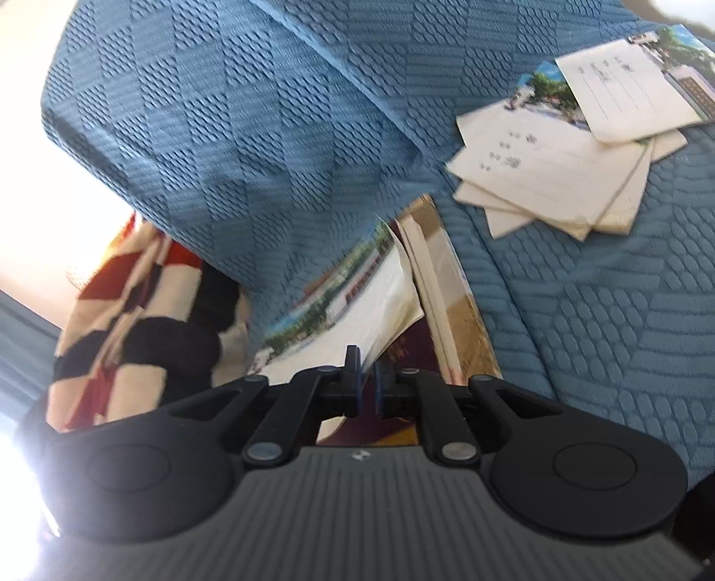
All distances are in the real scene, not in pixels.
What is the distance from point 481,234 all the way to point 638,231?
0.134 m

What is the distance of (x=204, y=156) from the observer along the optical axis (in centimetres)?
36.7

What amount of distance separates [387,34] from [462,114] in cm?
12.2

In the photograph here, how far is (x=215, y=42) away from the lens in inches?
10.57

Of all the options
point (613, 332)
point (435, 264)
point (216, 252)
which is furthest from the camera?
point (216, 252)

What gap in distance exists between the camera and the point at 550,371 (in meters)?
0.174

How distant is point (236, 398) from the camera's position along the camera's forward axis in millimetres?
77

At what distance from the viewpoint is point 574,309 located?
0.176m

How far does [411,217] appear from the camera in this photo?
0.320 meters

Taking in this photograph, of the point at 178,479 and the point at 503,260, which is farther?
the point at 503,260

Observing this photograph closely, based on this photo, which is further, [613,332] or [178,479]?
[613,332]

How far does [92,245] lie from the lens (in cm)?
141.8

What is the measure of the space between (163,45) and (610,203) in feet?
1.532

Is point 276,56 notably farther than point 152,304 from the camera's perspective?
No

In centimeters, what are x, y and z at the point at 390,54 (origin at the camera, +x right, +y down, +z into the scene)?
(2.7, -22.3, 27.0)

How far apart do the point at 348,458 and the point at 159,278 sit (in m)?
0.524

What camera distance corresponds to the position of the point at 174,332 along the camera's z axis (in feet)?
1.340

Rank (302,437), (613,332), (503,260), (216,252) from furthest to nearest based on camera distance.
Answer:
(216,252)
(503,260)
(613,332)
(302,437)

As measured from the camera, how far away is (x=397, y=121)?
1.051 ft

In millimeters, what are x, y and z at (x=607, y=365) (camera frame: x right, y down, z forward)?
(139, 48, 146)

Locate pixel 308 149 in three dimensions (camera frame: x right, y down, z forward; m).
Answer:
(-0.066, -0.159, 0.373)

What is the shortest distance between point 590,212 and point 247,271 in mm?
450

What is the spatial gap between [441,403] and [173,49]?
16.81 inches
